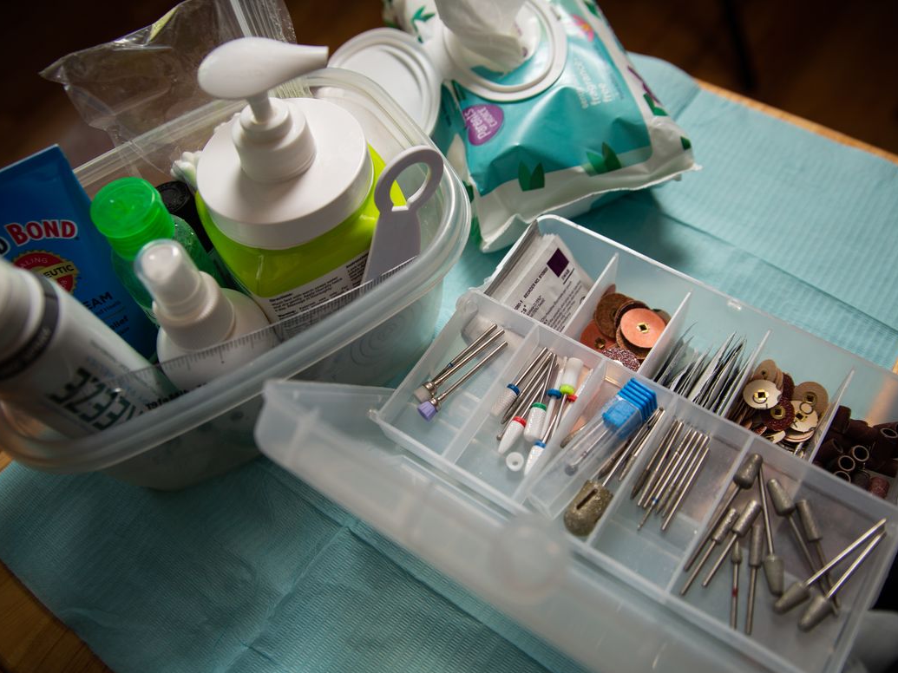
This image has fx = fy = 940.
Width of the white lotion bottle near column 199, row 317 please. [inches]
Something like 1.8 in.
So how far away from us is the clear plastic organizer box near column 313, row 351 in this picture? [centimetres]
It's about 47.3 cm away.
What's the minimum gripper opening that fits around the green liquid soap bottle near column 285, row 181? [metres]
I'd estimate 0.093 m.
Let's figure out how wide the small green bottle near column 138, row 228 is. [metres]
About 0.037 m.
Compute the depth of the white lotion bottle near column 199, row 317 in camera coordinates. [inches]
17.7 in, roughly.
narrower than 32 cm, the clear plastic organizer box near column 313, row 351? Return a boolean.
true
